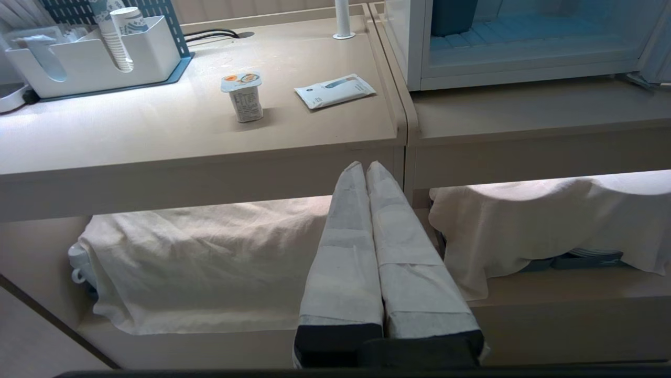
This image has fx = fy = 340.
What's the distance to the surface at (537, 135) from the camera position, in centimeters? 48.5
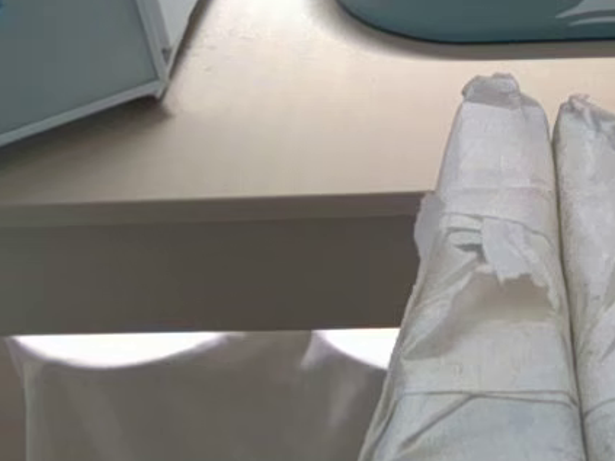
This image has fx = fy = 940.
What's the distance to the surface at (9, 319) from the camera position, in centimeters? 55.5
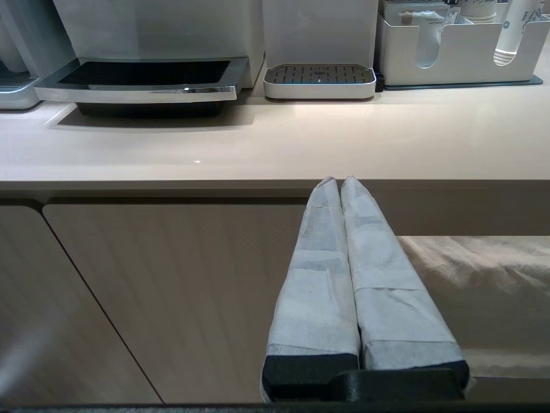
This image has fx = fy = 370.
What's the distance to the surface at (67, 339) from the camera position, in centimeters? 76.1
